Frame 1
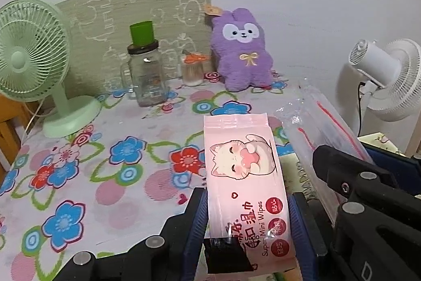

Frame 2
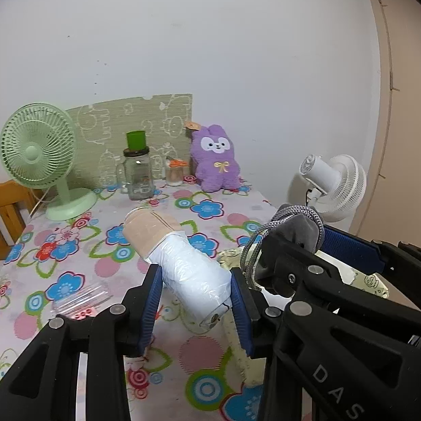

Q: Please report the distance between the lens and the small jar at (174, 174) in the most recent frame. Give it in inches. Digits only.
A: 24.5
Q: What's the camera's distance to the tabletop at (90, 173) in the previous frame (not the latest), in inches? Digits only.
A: 14.3
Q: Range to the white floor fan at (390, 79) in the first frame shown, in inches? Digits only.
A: 26.3
